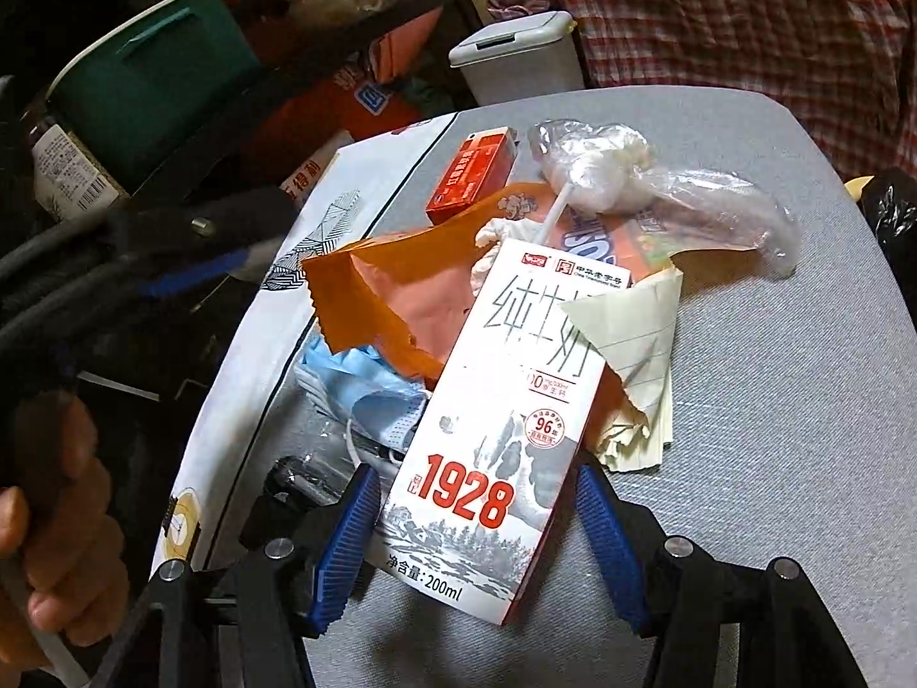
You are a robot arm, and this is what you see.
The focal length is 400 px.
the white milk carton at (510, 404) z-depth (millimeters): 115
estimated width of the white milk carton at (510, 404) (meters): 0.05
